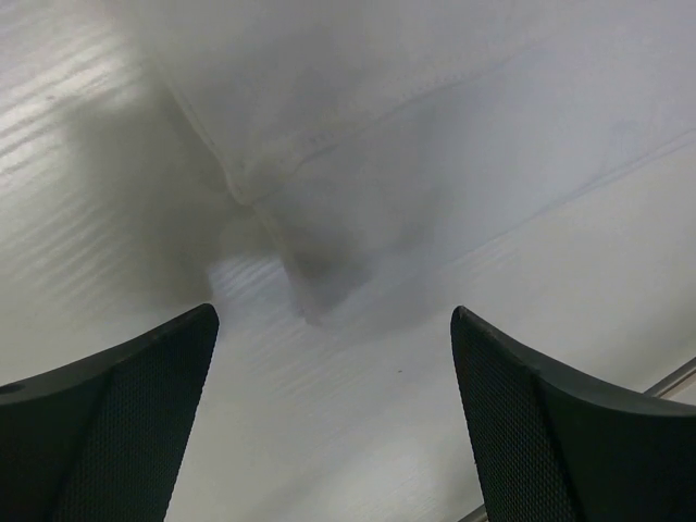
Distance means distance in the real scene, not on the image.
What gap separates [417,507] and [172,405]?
0.219 metres

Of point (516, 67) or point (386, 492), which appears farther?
point (386, 492)

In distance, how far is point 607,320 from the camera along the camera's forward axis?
9.94 inches

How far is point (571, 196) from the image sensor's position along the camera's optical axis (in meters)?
0.199

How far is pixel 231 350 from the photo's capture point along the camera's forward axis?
0.174 meters

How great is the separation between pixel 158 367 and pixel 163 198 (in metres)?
0.060

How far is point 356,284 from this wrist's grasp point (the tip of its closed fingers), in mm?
33

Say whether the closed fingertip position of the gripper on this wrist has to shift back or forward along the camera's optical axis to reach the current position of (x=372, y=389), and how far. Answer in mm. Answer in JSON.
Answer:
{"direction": "forward", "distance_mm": 62}

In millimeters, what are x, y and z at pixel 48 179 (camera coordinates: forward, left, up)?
(127, 90, 26)

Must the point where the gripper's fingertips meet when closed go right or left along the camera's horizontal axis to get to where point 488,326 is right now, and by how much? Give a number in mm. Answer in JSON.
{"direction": "right", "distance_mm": 47}

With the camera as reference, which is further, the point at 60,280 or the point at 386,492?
the point at 386,492

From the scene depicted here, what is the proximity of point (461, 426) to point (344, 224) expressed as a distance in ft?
0.508

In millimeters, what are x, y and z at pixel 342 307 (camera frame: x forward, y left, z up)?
(183, 3, -18)

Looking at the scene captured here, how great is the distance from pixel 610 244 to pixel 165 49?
0.222 meters

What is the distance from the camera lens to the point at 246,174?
0.477ft

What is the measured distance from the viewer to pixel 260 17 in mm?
127

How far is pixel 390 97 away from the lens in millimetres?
150

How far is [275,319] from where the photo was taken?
0.572ft

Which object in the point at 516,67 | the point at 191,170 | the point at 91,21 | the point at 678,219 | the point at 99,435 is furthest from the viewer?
the point at 678,219

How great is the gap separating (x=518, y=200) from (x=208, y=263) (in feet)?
0.439

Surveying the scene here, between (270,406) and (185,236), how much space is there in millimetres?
90

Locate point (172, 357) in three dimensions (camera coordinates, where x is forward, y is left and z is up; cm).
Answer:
(11.4, 4.7, -2.5)

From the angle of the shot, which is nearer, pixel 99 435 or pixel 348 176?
pixel 99 435

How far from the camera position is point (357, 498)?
0.247 m

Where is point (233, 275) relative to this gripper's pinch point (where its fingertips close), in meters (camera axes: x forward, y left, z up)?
(0.010, 0.037, 0.013)

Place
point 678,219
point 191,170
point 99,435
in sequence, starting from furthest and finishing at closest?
point 678,219
point 191,170
point 99,435

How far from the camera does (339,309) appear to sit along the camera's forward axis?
0.183 metres
